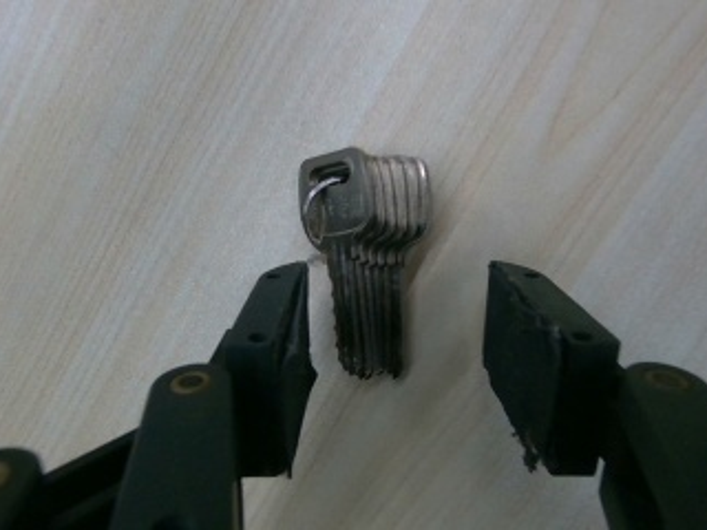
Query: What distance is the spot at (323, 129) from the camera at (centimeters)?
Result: It's roughly 12.2cm from the lens.
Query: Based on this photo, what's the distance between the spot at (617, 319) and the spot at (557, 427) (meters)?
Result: About 0.056m.
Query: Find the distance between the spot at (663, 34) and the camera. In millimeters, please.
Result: The spot at (663, 34) sits about 109mm away.
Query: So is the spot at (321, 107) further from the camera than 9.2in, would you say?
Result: no
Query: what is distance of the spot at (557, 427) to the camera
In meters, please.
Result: Around 0.071m.
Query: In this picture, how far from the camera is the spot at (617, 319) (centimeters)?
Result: 11.4cm or so.
